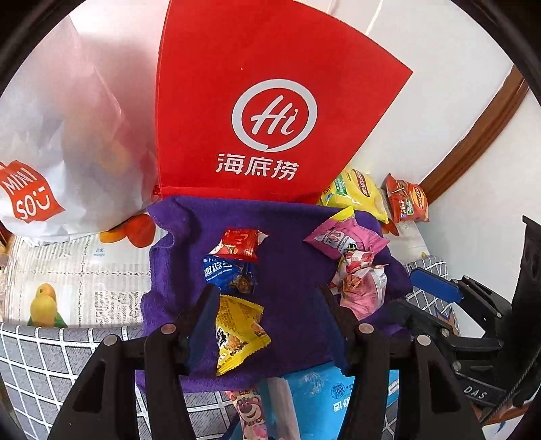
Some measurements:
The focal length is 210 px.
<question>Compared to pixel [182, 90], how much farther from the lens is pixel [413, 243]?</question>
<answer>11.4 inches</answer>
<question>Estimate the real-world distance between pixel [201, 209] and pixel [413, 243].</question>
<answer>18.8 inches</answer>
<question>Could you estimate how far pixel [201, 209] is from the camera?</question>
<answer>9.9 inches</answer>
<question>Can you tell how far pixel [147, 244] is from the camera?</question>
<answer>9.1 inches</answer>
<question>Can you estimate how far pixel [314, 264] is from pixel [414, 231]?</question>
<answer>14.8 inches</answer>
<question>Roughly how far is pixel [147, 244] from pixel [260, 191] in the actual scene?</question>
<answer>6.3 inches</answer>
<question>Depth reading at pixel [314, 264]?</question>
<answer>11.2 inches</answer>
